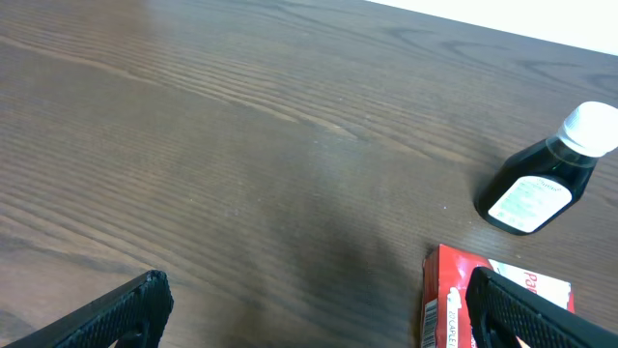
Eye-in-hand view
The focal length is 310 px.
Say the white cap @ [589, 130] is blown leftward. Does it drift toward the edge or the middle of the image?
the middle
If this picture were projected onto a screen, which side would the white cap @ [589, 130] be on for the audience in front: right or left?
right
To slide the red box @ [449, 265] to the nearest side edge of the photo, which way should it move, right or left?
right
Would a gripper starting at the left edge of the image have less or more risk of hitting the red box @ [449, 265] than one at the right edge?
less
